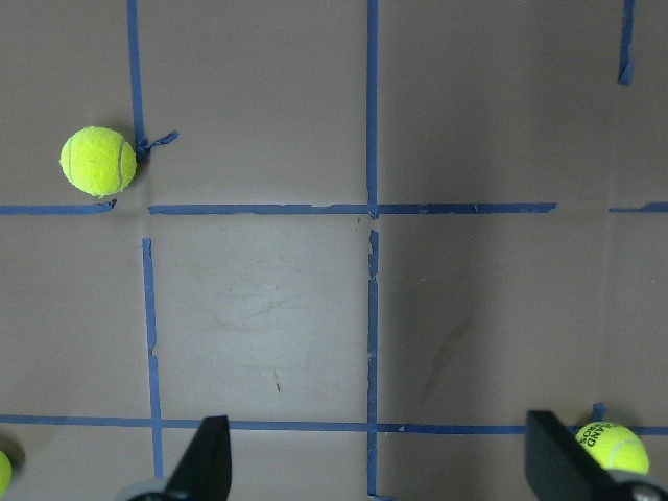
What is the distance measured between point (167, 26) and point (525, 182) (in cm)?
39.2

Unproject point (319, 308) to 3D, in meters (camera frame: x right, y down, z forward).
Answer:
(-0.020, 0.063, 0.516)

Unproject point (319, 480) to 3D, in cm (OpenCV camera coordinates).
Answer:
(-2.1, 26.0, 54.4)

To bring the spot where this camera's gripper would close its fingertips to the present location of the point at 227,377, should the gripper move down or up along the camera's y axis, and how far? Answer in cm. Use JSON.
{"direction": "down", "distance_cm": 8.2}

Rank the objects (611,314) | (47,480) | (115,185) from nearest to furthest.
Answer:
1. (115,185)
2. (611,314)
3. (47,480)

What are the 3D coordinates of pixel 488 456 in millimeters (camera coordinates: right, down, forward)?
(165, 228, 530)

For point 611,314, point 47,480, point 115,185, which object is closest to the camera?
point 115,185

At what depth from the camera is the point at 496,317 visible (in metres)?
0.508

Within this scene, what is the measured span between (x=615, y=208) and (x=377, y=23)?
0.989ft

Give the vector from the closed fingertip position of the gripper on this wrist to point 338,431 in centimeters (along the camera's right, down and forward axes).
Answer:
(-1.2, 14.3, 37.4)

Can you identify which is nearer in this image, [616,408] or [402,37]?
[402,37]

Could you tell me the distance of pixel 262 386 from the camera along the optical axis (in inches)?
20.92

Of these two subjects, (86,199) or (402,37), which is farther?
(86,199)

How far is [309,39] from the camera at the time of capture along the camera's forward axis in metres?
0.478

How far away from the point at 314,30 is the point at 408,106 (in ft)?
0.391

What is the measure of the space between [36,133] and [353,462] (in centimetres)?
49.2

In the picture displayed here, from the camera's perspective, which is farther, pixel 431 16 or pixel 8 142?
pixel 8 142

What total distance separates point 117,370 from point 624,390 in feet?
1.810

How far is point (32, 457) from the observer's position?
557 millimetres

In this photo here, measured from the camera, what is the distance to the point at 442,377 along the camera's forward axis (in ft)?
1.706

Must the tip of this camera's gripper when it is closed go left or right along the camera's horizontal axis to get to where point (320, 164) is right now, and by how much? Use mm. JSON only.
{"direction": "left", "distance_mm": 30}

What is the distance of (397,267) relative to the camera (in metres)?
0.506

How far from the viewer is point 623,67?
0.467m

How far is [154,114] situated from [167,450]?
1.216 ft

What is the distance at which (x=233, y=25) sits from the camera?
1.572ft

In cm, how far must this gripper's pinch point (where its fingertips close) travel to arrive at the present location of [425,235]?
35.6

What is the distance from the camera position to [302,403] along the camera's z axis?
53.2 centimetres
